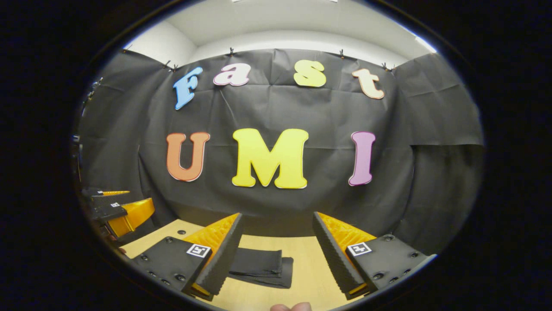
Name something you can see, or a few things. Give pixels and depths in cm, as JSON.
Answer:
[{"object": "black cloth wall", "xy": [276, 207], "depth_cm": 59.7}]

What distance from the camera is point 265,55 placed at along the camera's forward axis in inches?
25.30

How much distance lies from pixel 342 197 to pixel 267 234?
1.486 ft

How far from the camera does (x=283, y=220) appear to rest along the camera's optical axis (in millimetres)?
612

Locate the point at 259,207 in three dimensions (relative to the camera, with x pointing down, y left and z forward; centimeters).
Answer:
(25.7, 8.4, 60.2)

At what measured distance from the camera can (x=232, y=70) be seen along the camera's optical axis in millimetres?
645

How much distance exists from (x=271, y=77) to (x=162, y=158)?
818 mm

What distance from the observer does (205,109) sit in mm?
628

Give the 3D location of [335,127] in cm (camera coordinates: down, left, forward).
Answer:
(-17.4, -28.3, 61.3)

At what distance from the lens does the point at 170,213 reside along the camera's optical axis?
0.611 meters

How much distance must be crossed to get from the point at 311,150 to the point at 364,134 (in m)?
0.309

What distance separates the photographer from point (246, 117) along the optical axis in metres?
0.625

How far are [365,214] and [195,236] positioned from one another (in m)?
0.844

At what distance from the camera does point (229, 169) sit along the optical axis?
0.613 metres

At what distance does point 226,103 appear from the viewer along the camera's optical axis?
626 mm
